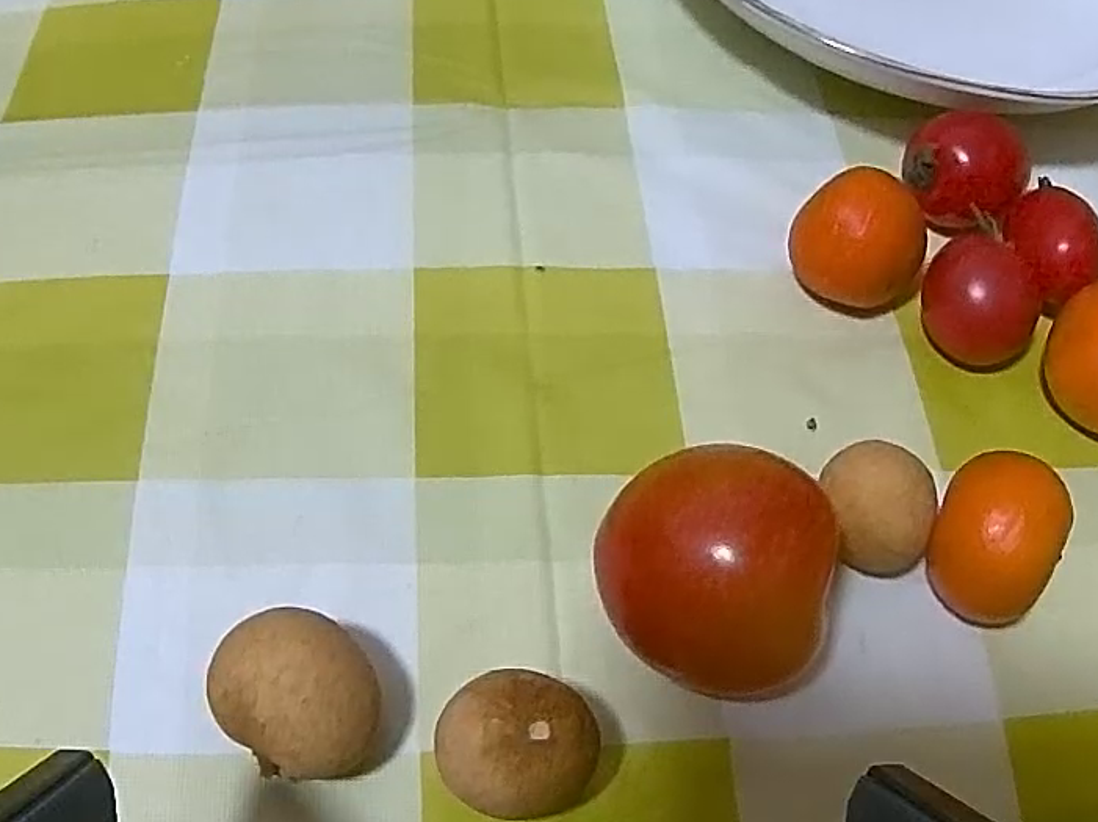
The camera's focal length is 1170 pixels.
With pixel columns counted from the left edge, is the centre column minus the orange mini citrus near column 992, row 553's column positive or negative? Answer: negative
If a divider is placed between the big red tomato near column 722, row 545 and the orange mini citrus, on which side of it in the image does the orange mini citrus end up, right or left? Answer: right
